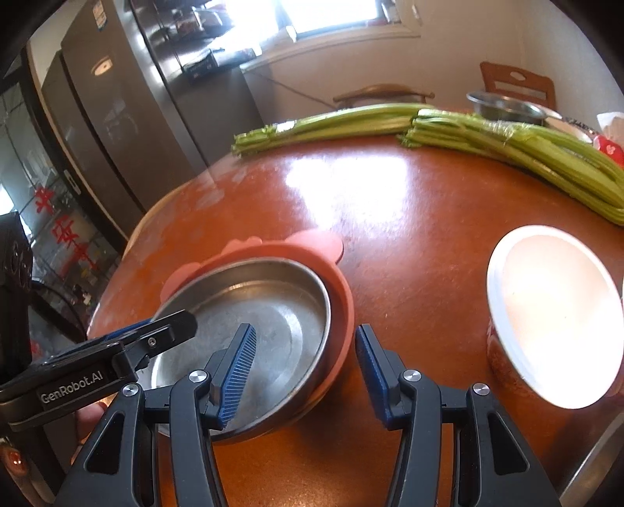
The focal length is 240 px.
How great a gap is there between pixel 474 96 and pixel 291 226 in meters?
0.433

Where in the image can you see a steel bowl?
(503, 105)

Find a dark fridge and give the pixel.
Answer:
[117,98]

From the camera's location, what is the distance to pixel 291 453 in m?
0.109

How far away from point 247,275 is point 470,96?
0.487 m

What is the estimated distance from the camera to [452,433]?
3.53 inches

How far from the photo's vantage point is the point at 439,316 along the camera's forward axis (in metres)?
0.140

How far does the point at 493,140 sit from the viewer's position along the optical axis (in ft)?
0.687

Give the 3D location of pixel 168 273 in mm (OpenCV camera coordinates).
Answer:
(-174, 8, 266)

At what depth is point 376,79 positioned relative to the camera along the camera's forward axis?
86.9 centimetres

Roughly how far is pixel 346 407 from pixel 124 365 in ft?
0.389

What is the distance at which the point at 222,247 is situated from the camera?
0.862 feet

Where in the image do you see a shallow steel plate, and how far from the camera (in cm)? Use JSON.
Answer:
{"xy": [252, 312], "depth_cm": 16.0}

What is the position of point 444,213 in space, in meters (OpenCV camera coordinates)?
(0.130, -0.050, 0.199)

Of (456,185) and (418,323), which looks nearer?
(418,323)

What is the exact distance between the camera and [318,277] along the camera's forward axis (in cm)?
14.2

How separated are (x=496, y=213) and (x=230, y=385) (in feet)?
0.836

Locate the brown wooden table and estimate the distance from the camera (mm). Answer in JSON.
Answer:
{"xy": [408, 234], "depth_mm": 196}

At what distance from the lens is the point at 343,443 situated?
0.350 feet

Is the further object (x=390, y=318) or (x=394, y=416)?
(x=390, y=318)
